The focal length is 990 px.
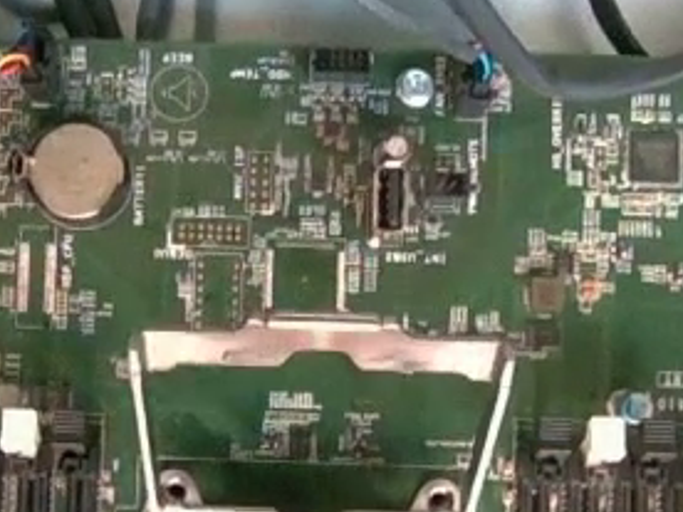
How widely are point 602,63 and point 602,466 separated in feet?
0.283

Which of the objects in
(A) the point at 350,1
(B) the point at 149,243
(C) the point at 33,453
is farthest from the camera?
(A) the point at 350,1

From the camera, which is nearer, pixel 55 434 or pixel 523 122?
pixel 55 434

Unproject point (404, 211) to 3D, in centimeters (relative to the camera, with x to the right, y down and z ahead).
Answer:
(1.2, -0.9, 20.2)

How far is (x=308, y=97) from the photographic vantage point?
216 mm

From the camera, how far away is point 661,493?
20.2 cm

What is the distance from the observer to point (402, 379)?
0.207 m

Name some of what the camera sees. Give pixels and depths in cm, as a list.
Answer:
- coin battery (77, 171): 20.4 cm
- cpu cover (322, 345): 20.1 cm

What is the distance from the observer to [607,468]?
0.651 feet

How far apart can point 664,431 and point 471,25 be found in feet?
0.290

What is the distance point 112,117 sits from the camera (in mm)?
212

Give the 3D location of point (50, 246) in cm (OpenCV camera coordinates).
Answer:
(-6.2, -0.2, 20.7)

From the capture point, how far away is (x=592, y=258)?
21.4cm

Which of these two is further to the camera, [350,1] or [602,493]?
[350,1]

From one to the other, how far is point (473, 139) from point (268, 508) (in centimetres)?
9.0

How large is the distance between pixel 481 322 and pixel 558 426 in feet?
0.088

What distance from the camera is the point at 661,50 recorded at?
0.775ft

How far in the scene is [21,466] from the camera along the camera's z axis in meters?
0.194
